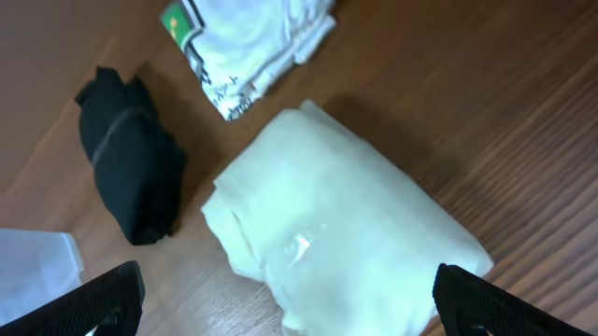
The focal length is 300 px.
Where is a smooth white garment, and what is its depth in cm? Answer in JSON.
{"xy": [331, 229], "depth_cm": 20.6}
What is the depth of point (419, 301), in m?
0.177
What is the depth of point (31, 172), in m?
0.516
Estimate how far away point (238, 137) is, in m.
0.333
